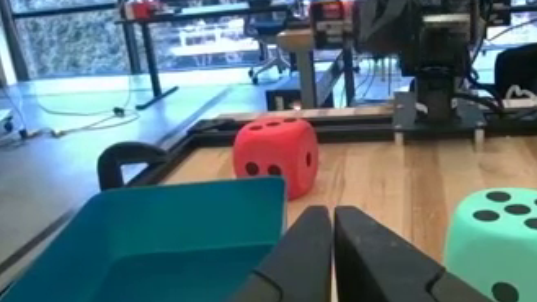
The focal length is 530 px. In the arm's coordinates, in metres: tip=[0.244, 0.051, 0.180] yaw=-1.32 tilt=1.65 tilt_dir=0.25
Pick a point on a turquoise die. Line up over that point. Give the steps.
Turquoise die: pixel (514, 252)
Going straight down, the gripper lands: below the image
Offset right in the image ≈ 0.118 m
Offset up in the image ≈ 0.198 m
Image right, in the arm's axes = (cos(yaw), sin(yaw)) = (cos(-1.32), sin(-1.32)) = (0.248, -0.969)
Image up, in the arm's axes = (-sin(yaw), cos(yaw)) = (0.969, 0.248)
Move = offset right · image right + offset up · image up = 0.118 · (0.248, -0.969) + 0.198 · (0.969, 0.248) = (0.221, -0.065) m
Goal = tip + move = (0.244, 0.051) + (0.221, -0.065) = (0.465, -0.014) m
Distance to move = √(0.221² + (-0.065)²) = 0.230 m
Already lined up (within 0.02 m)? 0.230 ≥ 0.02, so no
